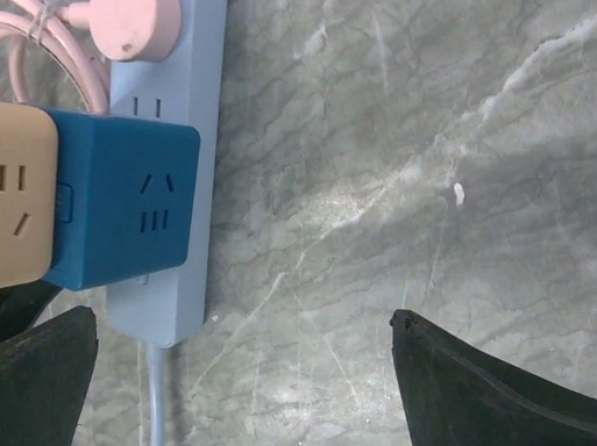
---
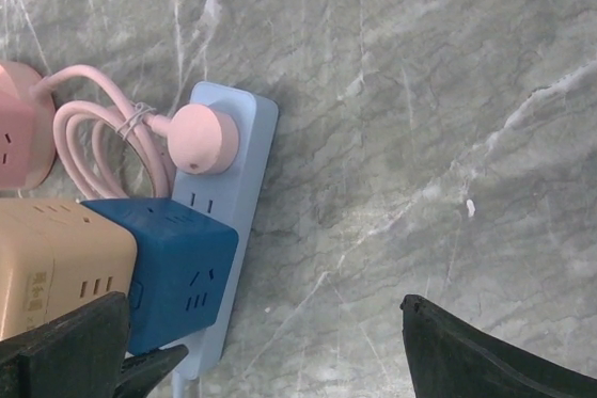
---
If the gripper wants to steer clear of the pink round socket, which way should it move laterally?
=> right
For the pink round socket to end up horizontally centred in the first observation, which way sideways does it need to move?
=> right
